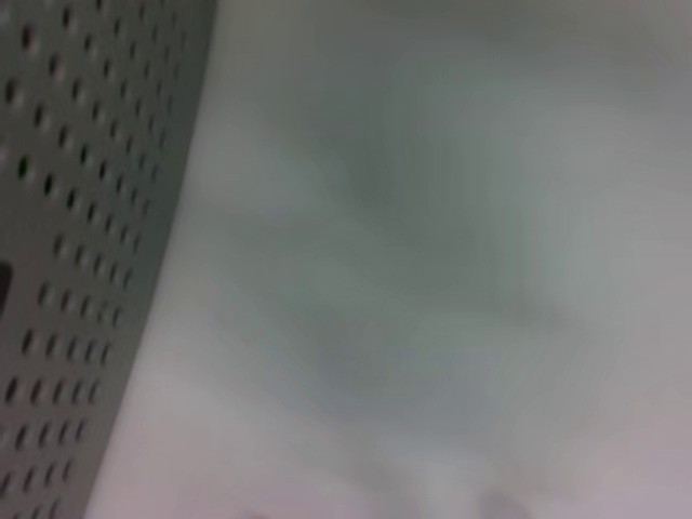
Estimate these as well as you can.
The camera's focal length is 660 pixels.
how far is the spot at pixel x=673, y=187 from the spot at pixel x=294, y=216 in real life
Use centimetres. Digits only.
12
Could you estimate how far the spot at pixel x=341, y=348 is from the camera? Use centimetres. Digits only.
21
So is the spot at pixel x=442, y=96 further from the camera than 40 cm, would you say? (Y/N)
N
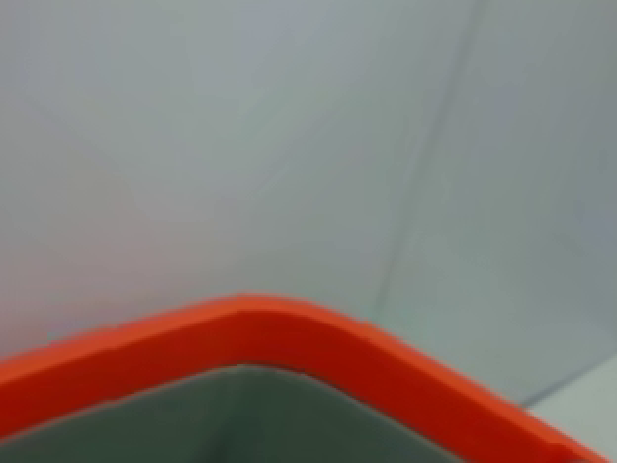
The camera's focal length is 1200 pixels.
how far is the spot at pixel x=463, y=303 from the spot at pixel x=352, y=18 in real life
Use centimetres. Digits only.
23
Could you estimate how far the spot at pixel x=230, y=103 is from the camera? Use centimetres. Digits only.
40
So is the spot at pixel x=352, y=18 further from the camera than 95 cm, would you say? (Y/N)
N
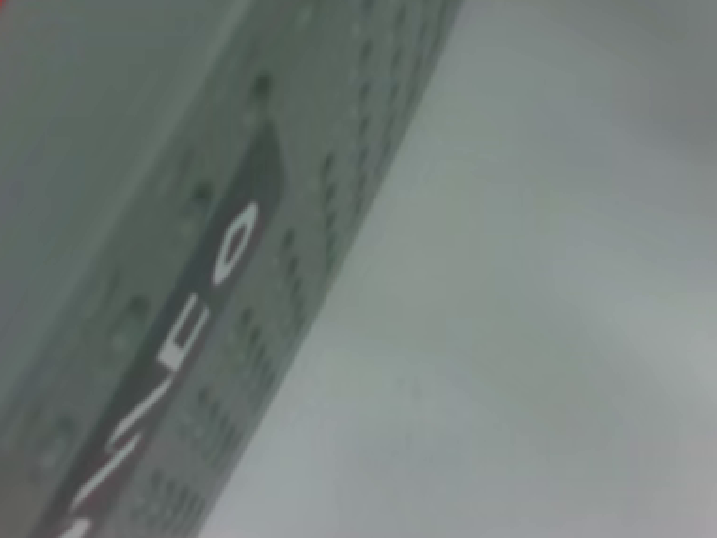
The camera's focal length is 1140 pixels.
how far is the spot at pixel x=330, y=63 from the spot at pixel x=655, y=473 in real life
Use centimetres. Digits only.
12
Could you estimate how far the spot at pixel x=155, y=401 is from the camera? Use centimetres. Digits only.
10
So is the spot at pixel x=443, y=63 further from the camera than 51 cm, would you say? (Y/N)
N
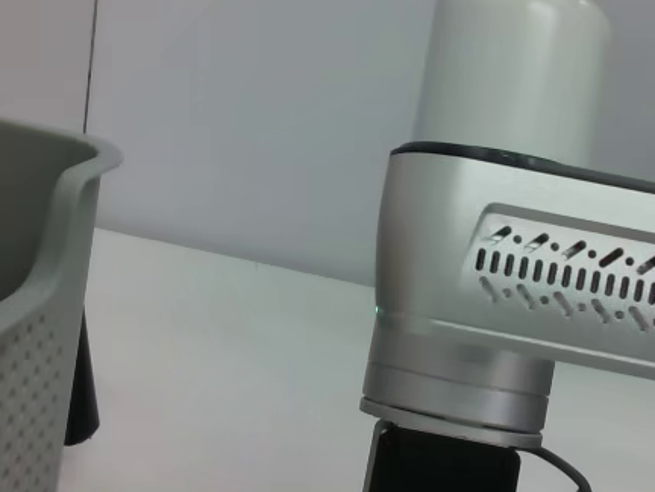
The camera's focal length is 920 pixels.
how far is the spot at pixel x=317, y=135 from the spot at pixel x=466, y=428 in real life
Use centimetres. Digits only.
63
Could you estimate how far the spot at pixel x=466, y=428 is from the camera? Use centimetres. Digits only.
27
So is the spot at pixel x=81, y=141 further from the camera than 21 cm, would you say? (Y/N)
Y
